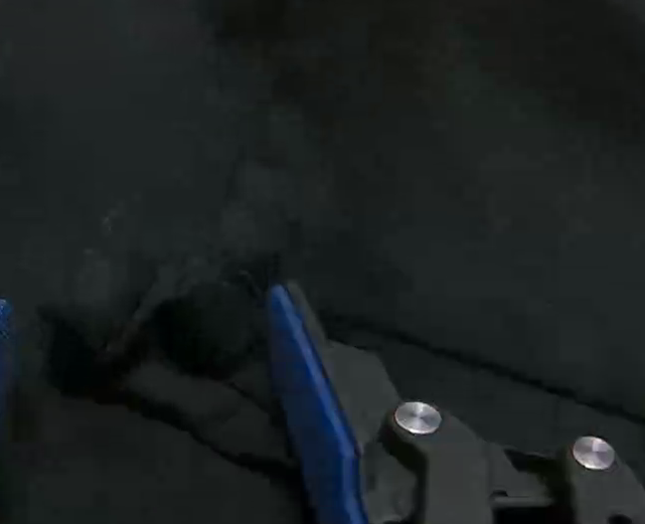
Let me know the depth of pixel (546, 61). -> 14.0 cm
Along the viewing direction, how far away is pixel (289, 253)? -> 13.7 cm
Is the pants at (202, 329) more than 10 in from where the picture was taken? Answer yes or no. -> no
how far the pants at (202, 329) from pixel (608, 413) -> 8.5 cm
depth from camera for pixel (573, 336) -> 11.7 cm
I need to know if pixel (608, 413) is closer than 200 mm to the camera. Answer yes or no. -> yes
